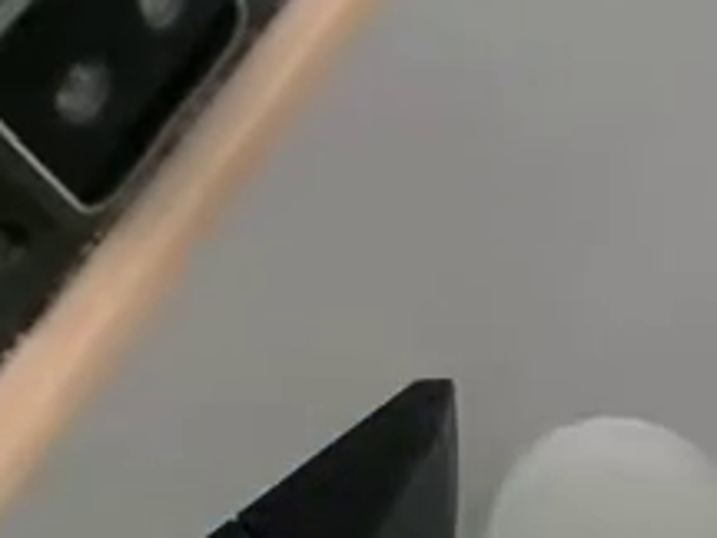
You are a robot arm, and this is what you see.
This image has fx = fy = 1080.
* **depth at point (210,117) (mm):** 186
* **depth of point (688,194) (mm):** 176
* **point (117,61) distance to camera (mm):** 159
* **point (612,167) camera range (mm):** 179
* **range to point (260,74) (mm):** 188
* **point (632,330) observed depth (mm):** 169
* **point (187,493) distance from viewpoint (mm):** 168
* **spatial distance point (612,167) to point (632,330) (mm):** 29
